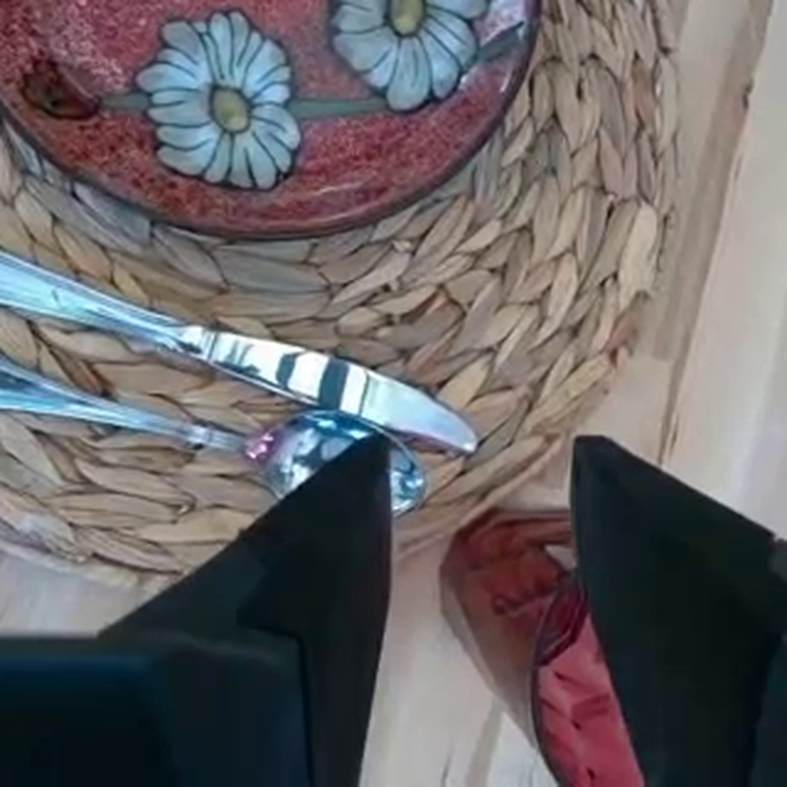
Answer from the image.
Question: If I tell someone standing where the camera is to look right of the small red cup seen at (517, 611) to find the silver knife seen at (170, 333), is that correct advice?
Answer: No.

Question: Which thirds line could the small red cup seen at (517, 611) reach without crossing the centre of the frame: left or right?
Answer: Right.

